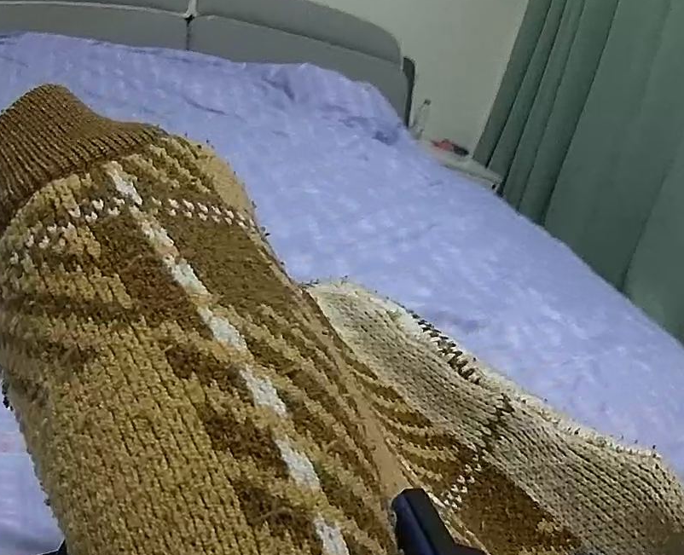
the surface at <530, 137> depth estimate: 2.20 m
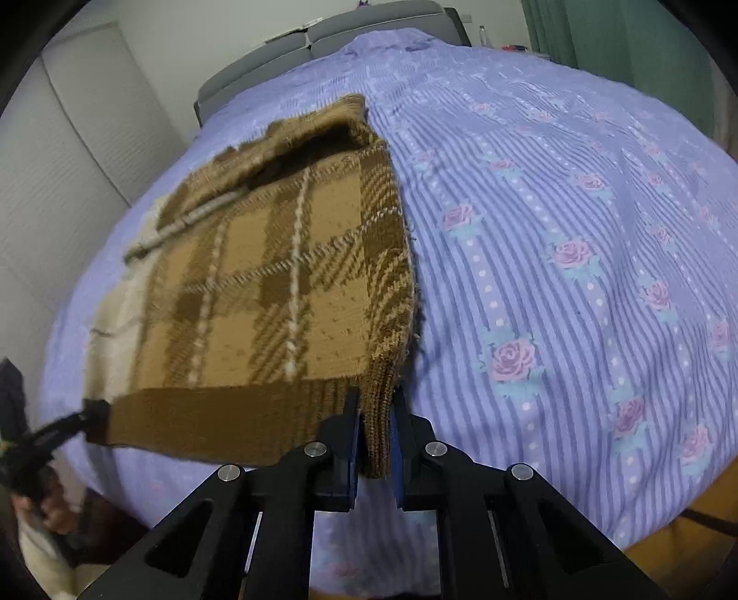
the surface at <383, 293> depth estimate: 0.13 m
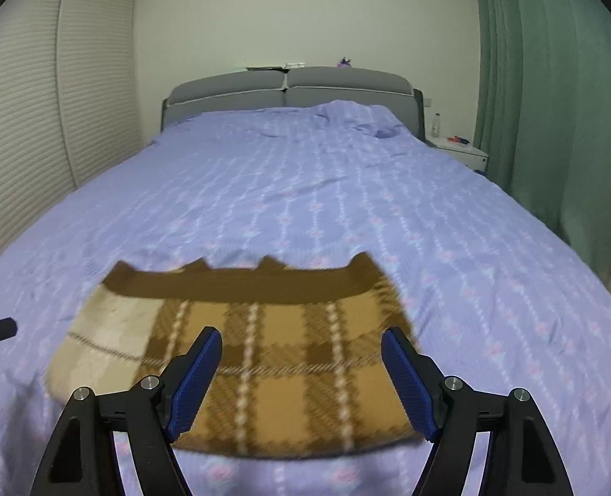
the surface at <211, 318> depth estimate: 0.25 m
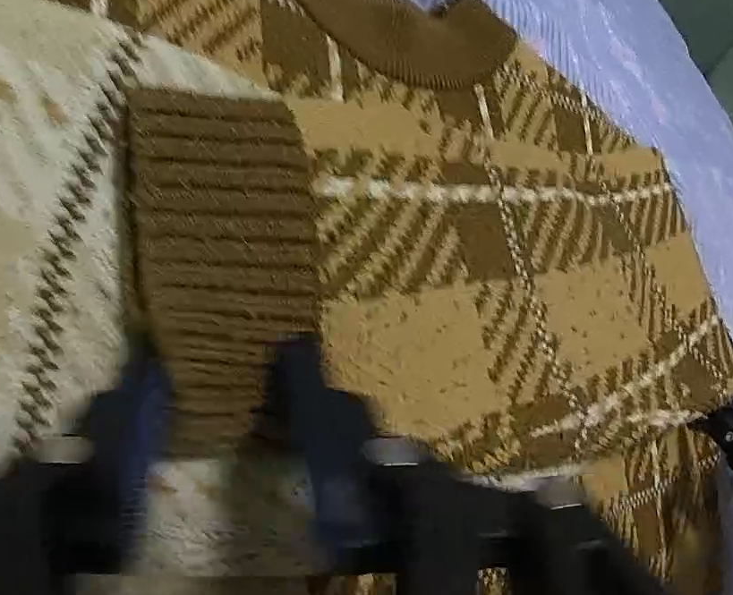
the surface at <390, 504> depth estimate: 0.08 m
